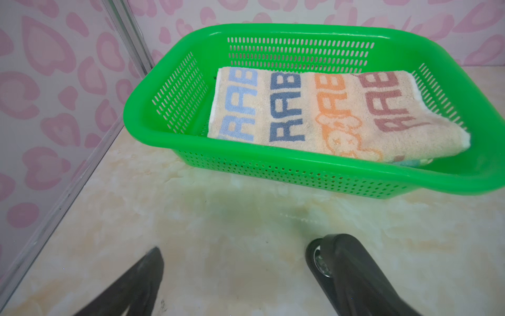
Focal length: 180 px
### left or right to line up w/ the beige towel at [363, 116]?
right

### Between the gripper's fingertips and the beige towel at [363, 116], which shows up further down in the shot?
the gripper's fingertips

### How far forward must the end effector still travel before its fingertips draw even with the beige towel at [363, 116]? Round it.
about 16 centimetres

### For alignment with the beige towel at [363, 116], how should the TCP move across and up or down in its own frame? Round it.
15 centimetres to the right, then 3 centimetres up

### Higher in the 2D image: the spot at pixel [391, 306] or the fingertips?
the fingertips

